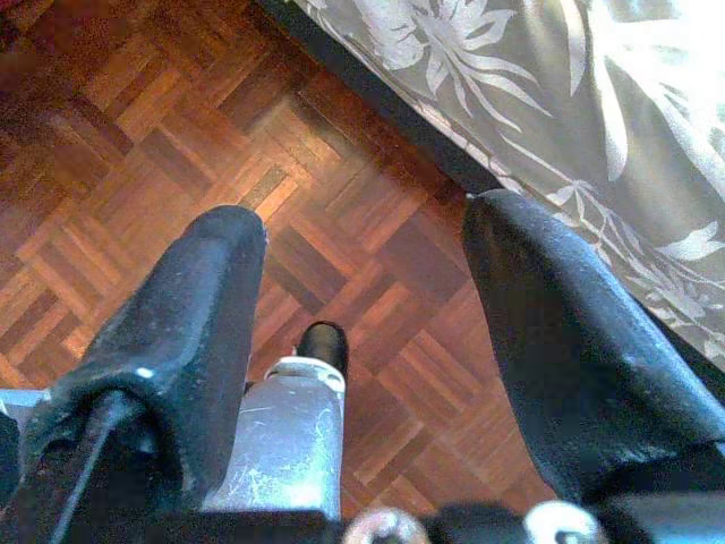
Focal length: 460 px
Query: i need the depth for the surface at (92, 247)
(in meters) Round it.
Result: The surface at (92, 247) sits about 0.69 m away.
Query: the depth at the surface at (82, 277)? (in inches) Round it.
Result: Roughly 27 in from the viewpoint.
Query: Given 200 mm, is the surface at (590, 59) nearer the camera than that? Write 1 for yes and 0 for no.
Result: 0
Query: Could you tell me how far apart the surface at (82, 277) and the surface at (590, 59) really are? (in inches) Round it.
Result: That's roughly 28 in.
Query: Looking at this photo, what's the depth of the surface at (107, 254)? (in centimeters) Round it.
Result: The depth is 69 cm.
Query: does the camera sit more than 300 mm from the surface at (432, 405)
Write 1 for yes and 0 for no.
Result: 1
